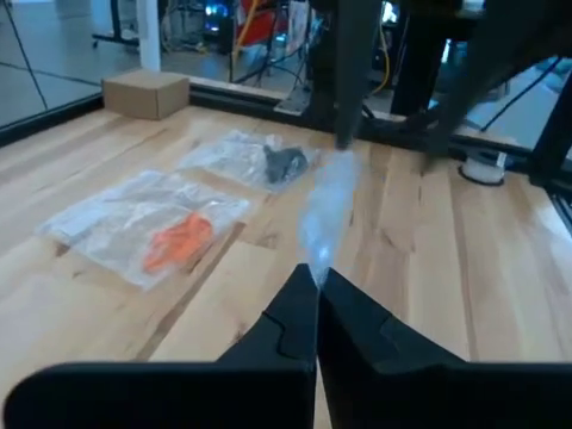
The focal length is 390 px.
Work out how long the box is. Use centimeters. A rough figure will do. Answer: 14 cm
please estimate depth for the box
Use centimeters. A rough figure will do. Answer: 62 cm
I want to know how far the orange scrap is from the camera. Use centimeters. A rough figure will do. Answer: 38 cm
